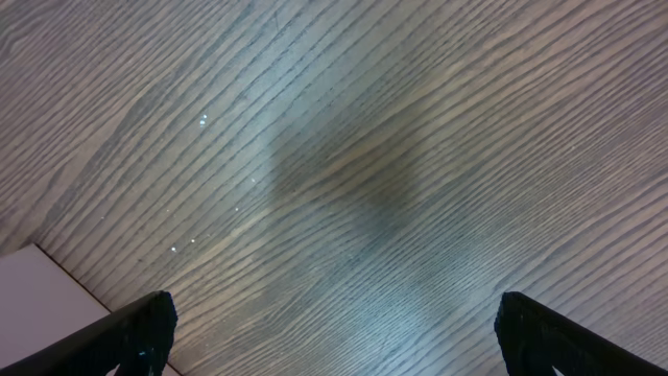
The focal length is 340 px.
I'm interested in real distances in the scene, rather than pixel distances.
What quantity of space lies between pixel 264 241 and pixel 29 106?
200mm

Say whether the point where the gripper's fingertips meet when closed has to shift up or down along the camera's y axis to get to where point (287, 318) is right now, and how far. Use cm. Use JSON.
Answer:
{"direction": "down", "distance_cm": 7.5}

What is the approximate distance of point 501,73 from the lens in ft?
0.806

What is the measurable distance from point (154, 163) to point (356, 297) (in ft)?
0.627

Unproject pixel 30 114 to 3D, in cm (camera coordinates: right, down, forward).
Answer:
(-22.3, -5.4, 24.9)

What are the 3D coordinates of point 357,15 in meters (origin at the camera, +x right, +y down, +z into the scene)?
(0.019, -0.120, 0.237)

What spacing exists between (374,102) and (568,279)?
0.218m

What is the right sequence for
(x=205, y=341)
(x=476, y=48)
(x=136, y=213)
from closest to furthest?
(x=476, y=48) < (x=136, y=213) < (x=205, y=341)

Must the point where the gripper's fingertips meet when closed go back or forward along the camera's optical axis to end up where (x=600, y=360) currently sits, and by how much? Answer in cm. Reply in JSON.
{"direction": "back", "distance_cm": 3.5}

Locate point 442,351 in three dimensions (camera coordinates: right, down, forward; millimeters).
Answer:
(96, 142, 291)

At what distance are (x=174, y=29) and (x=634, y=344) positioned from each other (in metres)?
0.450

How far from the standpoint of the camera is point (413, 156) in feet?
0.843

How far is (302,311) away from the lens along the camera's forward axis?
0.928 ft

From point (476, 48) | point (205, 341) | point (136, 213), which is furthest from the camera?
point (205, 341)

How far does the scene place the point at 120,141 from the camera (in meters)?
0.253

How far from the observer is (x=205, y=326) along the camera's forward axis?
0.936 ft

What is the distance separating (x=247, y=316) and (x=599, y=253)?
29.5 centimetres

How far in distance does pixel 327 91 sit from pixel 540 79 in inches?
6.17

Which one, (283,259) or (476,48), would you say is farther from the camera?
(283,259)

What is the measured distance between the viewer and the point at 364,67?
0.244 metres

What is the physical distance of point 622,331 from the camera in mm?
288

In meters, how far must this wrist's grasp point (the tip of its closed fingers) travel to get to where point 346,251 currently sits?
0.179

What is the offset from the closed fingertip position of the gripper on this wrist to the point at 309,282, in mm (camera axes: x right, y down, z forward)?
(-17, 43, 182)

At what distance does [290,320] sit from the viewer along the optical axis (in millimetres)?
284

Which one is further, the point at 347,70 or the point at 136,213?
the point at 136,213

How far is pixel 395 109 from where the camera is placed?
25.0 centimetres

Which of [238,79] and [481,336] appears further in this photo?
[481,336]
